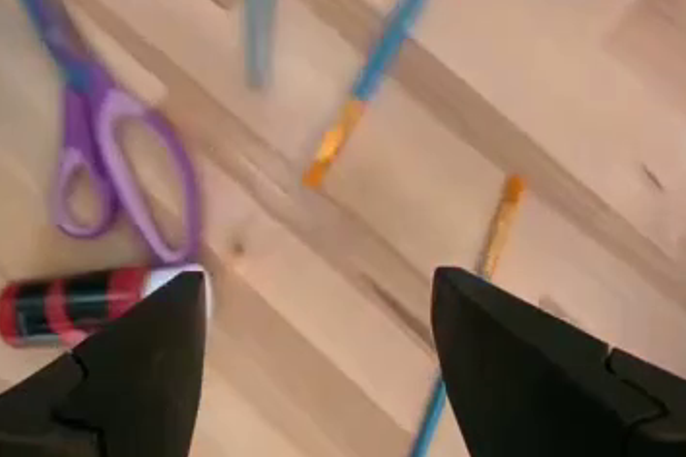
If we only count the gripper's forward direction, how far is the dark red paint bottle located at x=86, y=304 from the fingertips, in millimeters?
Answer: 151
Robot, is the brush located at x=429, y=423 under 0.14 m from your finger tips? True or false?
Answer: False.
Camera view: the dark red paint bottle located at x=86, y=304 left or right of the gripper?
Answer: left
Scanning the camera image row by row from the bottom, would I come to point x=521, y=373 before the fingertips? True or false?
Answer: True.
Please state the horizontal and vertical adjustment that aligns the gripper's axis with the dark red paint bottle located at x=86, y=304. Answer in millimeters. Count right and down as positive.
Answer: -94, 89
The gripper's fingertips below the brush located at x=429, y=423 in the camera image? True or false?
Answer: False.
